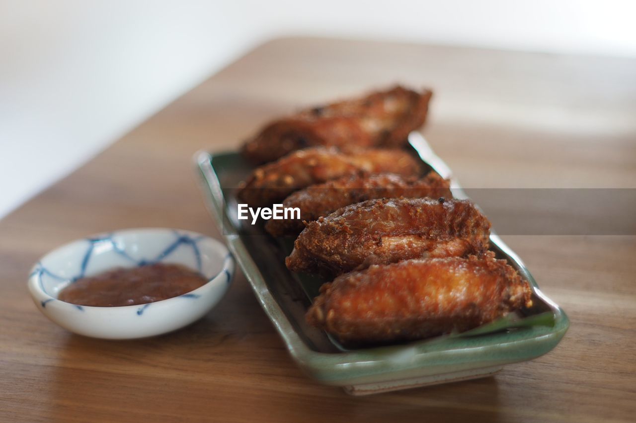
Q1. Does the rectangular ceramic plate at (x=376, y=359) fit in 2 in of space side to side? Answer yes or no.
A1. No

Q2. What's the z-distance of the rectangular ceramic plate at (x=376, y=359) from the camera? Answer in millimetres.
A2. 400 mm

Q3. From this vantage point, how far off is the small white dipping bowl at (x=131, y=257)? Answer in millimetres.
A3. 511 mm

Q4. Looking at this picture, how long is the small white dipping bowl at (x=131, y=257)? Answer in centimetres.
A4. 9.3 cm

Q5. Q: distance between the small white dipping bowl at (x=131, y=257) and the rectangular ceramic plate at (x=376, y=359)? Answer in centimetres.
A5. 16.1 cm

